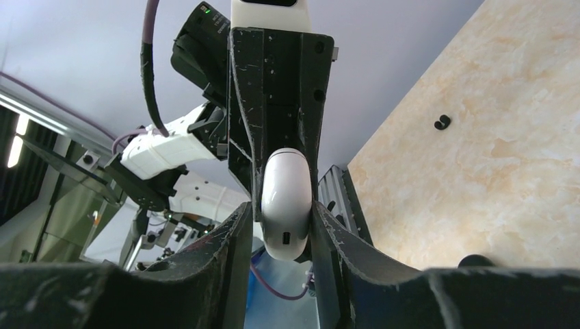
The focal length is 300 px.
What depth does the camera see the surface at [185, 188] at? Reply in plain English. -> The depth is 504 millimetres.
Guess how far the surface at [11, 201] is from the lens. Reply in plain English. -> Estimated at 3573 millimetres.
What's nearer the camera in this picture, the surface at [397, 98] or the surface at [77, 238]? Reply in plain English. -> The surface at [397, 98] is nearer.
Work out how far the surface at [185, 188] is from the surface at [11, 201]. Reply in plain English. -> Best guess: 4472 millimetres.
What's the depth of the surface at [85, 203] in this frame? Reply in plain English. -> That's 4071 millimetres.
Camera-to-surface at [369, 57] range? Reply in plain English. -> 699 millimetres or so.
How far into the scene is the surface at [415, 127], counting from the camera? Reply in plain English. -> 581 millimetres from the camera.
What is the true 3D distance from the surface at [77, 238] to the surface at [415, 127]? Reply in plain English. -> The distance is about 5043 millimetres.
